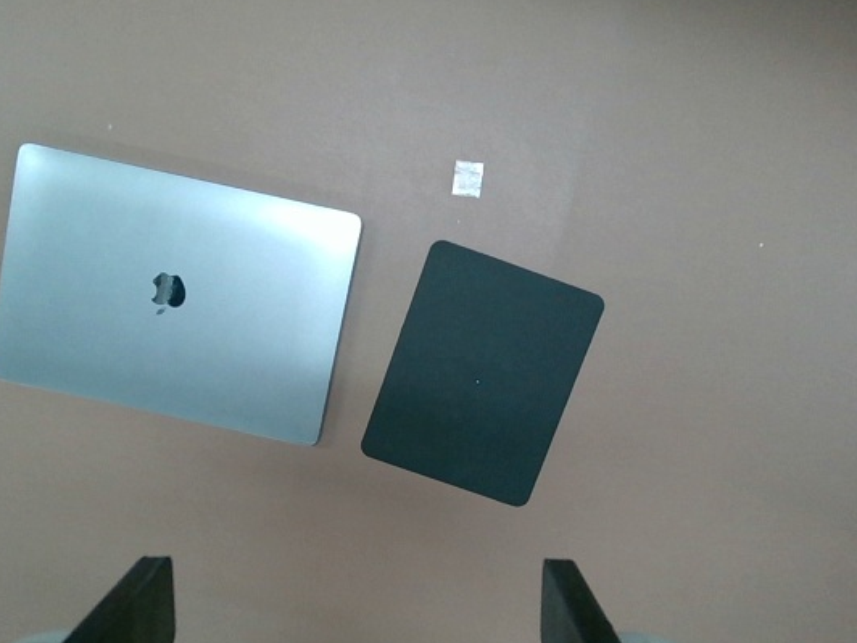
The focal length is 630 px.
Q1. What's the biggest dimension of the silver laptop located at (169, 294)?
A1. 29.8 centimetres.

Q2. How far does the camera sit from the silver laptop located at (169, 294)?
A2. 53.9 centimetres.

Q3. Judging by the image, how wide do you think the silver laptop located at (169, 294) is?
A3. 20.5 centimetres.

